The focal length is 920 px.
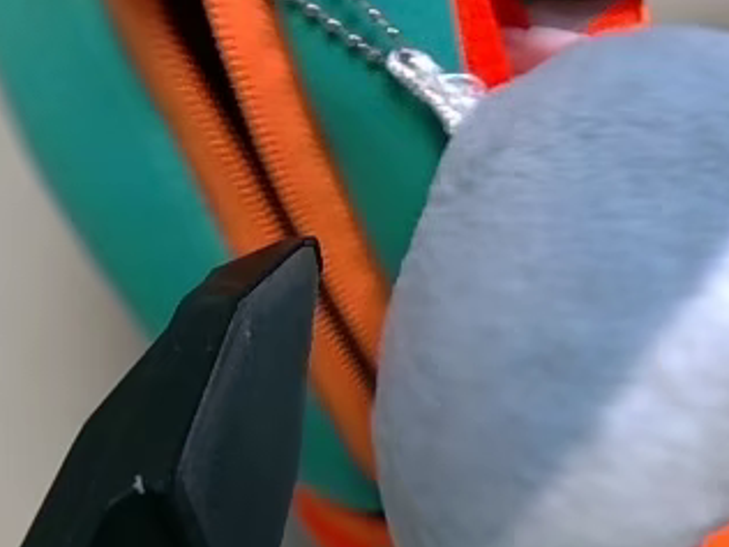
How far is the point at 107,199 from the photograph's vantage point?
6.69 inches

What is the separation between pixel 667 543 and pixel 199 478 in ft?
0.169

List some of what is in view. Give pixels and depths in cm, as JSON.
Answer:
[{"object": "plush shark", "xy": [630, 289], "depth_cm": 10.0}]

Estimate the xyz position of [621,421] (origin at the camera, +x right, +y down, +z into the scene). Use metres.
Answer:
(0.029, 0.017, 0.099)

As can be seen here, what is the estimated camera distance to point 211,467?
0.089 meters

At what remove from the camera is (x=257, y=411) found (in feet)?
0.337

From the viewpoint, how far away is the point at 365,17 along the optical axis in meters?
0.151

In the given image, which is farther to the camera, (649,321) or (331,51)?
(331,51)

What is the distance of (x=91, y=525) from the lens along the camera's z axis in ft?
0.262

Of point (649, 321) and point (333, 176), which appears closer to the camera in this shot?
point (649, 321)

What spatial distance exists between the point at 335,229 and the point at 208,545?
0.267 feet

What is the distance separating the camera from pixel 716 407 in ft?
0.321

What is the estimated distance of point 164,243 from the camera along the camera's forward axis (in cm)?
17.0

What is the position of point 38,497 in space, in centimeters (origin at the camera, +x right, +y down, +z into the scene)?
(-10.7, 7.5, 32.8)

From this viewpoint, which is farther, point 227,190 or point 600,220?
point 227,190

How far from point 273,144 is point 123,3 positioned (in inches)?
1.33

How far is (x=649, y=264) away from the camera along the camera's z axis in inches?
3.95
